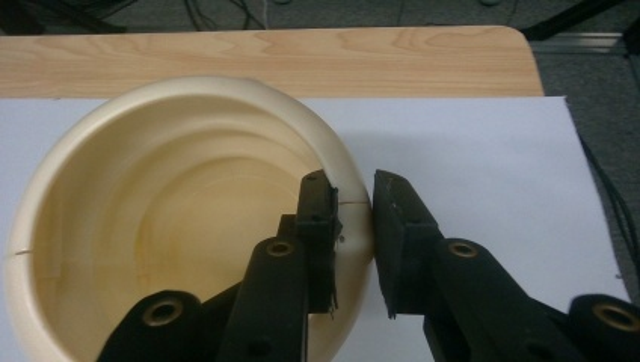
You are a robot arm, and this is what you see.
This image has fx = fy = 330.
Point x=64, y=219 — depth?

The estimated depth of point x=64, y=219 from the camera is 9.2 centimetres.

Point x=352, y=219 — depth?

The estimated depth of point x=352, y=219 from the camera is 8.7 centimetres.

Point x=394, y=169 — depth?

The estimated depth of point x=394, y=169 from the camera is 22.4 centimetres.

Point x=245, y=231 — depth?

The estimated depth of point x=245, y=231 from the camera is 15.8 centimetres.

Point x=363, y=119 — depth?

The estimated depth of point x=363, y=119 from the camera is 24.3 centimetres.

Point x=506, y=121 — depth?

The estimated depth of point x=506, y=121 from the camera is 23.2 centimetres.

